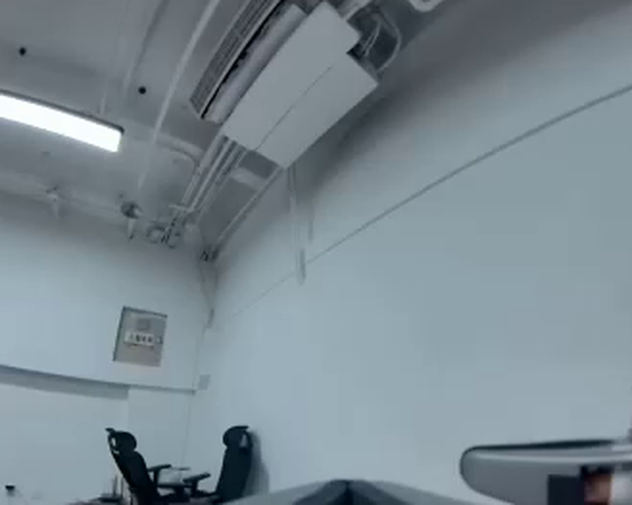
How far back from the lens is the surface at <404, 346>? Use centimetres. 102.6 centimetres
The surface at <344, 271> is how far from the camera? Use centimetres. 149.0 centimetres
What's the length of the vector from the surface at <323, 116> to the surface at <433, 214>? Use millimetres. 947 millimetres
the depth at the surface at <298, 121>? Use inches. 69.9 inches
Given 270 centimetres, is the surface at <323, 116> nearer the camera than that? yes
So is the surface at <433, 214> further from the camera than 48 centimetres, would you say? yes
